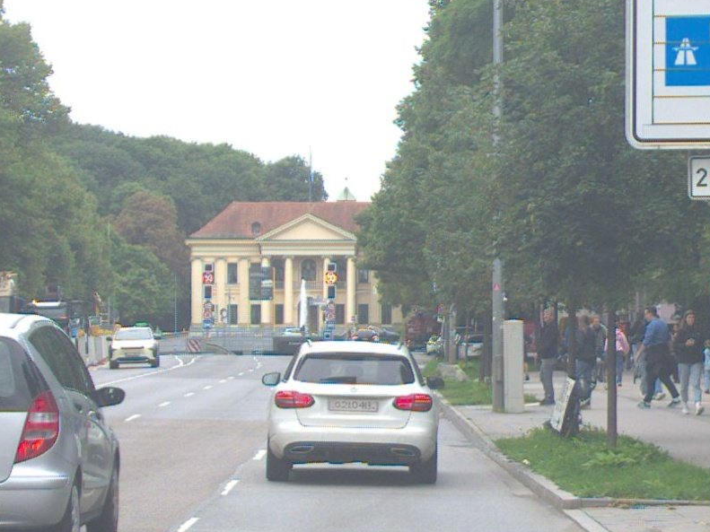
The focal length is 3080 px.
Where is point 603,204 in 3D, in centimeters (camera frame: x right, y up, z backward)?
(279, 68, -3444)

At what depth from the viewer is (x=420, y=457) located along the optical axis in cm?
3092

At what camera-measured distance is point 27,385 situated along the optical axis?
59.7 ft

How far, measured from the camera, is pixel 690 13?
23.4 m

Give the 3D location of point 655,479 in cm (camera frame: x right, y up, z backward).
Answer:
(297, -210, -3026)

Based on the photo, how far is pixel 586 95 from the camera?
34.6 metres

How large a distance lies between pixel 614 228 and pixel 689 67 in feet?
35.7

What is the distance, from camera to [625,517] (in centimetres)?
2486

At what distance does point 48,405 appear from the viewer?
18.1m

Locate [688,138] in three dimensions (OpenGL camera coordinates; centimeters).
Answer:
(254, 96, -2341)

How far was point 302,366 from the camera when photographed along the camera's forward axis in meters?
30.6

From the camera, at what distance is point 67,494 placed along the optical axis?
1799 cm

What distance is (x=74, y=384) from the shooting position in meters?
18.1

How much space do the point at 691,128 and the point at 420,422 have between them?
791cm
